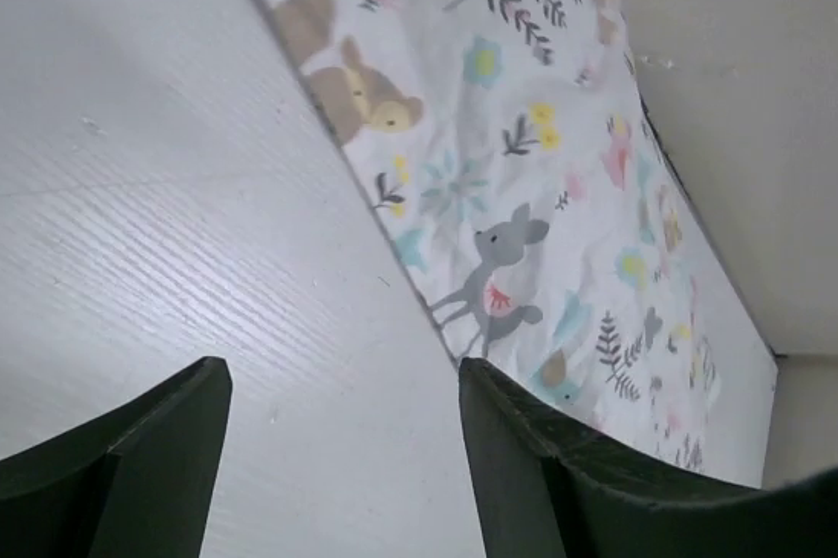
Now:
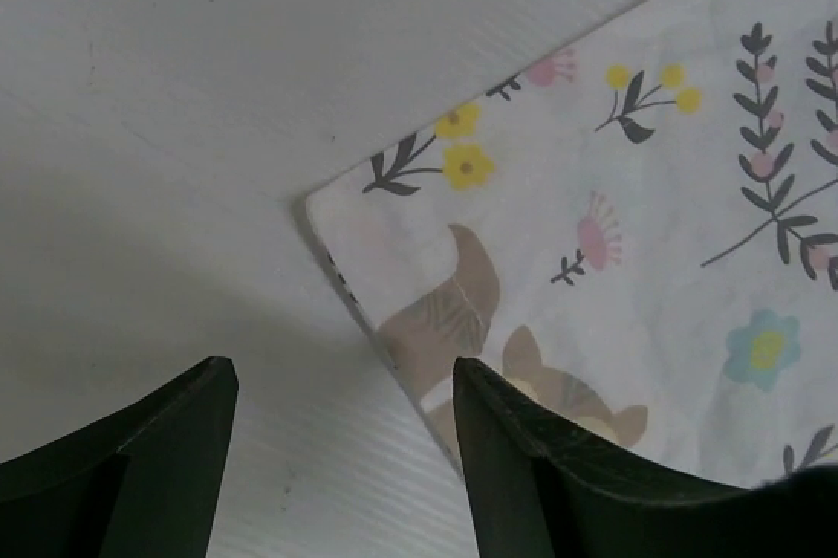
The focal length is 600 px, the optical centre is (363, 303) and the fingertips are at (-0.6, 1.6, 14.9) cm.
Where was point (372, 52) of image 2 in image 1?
out of view
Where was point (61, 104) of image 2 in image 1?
out of view
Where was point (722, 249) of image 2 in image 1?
[455, 0]
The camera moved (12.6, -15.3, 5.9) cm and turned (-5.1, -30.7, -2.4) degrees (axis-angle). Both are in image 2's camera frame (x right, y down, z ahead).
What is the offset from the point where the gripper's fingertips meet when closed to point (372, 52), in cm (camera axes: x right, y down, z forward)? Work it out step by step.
In image 1: out of view, so can't triangulate
Depth ≈ 15.9 cm
Right of the camera = (x - centre x) * depth / focal length = (372 - 363) * 15.9 / 600 = 0.2 cm
Down from the camera = (y - centre y) * depth / focal length = (52 - 303) * 15.9 / 600 = -6.7 cm
From the fingertips = (right, down, depth) - fingertips = (0.2, -6.7, 15.9) - (-0.6, 1.6, 14.9) = (0.8, -8.3, 1.0) cm
Between the fingers? no
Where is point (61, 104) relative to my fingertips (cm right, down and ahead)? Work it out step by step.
In image 1: out of view, so can't triangulate
Depth ≈ 14.6 cm
Right of the camera = (x - centre x) * depth / focal length = (61 - 363) * 14.6 / 600 = -7.3 cm
Down from the camera = (y - centre y) * depth / focal length = (104 - 303) * 14.6 / 600 = -4.8 cm
From the fingertips = (right, down, depth) - fingertips = (-7.3, -4.8, 14.6) - (-0.6, 1.6, 14.9) = (-6.7, -6.4, -0.3) cm
Between the fingers? no
